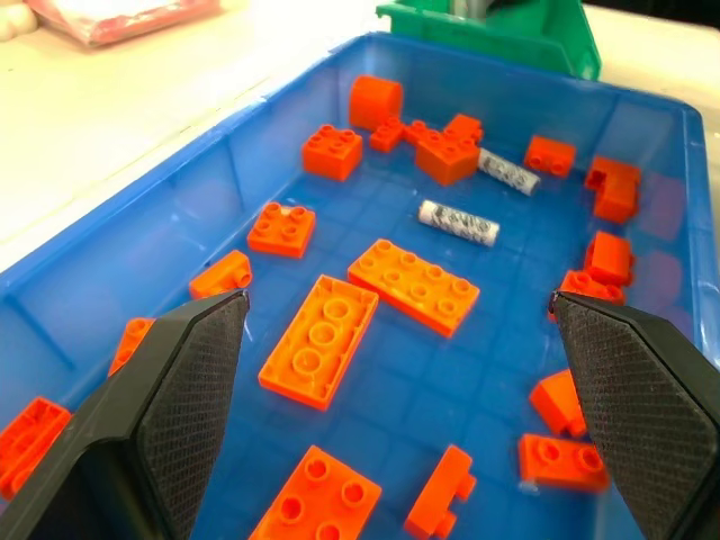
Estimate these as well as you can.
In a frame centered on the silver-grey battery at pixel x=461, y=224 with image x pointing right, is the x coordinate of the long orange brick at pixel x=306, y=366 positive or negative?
negative
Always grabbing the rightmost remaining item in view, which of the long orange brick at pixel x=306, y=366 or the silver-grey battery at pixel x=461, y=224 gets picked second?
the long orange brick
